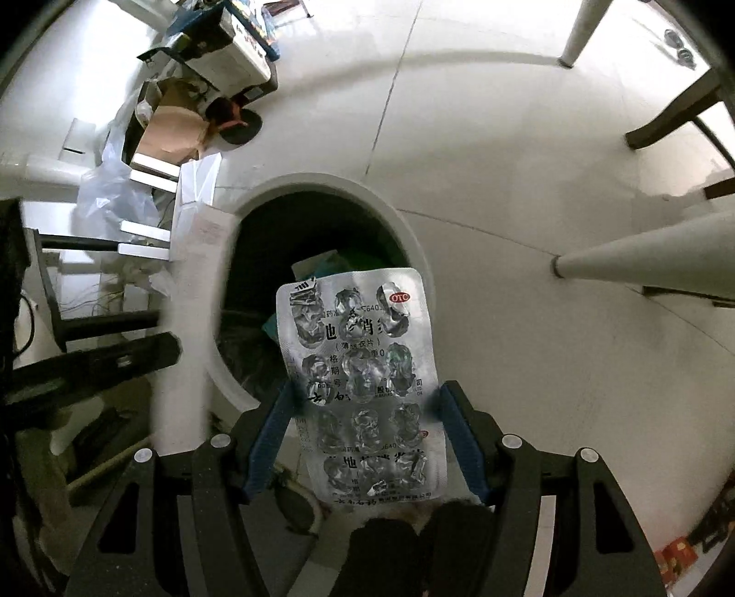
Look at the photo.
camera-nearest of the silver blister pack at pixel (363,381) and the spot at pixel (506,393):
the silver blister pack at pixel (363,381)
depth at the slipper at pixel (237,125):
510 mm
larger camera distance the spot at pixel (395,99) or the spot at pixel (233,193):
the spot at pixel (233,193)
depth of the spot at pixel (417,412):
117 mm
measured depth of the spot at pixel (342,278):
123 mm
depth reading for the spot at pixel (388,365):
118 mm
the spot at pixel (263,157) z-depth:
518 mm
